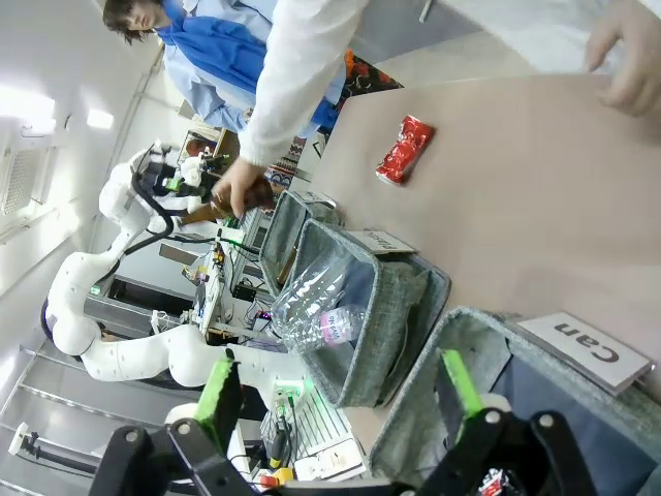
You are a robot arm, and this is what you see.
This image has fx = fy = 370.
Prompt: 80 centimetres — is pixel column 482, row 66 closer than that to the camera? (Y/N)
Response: N

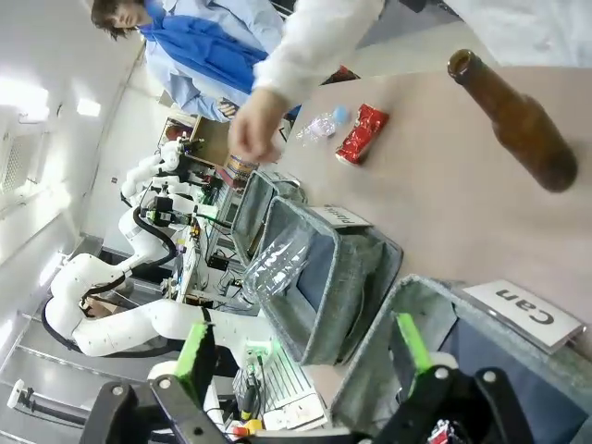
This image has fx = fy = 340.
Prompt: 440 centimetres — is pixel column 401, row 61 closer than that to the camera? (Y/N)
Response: Y

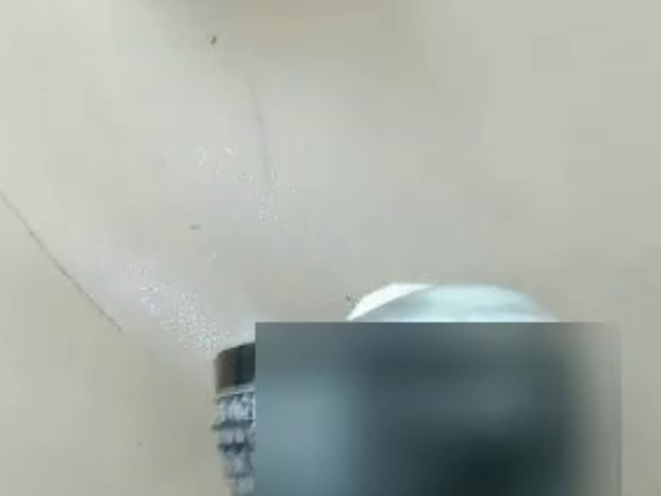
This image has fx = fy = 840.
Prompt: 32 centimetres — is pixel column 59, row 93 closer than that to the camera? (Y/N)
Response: Y

